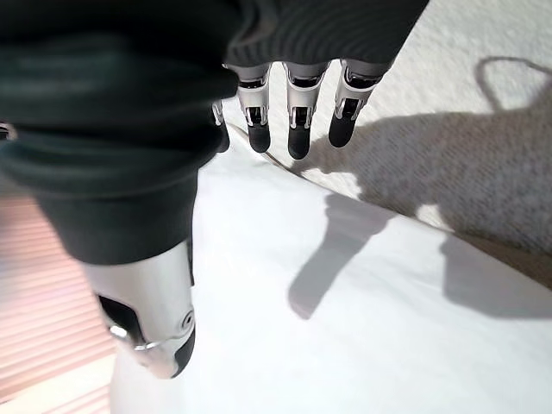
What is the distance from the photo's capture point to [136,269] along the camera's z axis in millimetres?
65

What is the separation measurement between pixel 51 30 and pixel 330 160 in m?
0.220

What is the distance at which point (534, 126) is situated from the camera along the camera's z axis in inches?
6.06

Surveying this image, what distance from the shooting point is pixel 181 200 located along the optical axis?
0.207 feet

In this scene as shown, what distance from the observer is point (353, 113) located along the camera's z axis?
15.1cm

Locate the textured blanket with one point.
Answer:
[483,129]

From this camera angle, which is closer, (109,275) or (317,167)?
(109,275)

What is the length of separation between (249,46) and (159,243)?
0.053 meters

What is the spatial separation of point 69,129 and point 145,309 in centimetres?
4.6

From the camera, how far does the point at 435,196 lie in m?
0.184

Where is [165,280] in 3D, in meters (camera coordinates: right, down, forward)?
(-0.025, 0.016, 0.070)

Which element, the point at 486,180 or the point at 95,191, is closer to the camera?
the point at 95,191

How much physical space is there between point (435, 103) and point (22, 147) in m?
0.219

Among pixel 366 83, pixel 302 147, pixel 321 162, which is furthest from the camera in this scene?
pixel 321 162

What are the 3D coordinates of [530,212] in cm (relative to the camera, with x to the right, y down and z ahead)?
(15.3, -0.4, 15.5)

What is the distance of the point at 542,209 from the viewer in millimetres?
152

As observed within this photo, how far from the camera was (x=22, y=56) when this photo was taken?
0.131 ft

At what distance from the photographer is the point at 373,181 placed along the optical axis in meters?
0.212
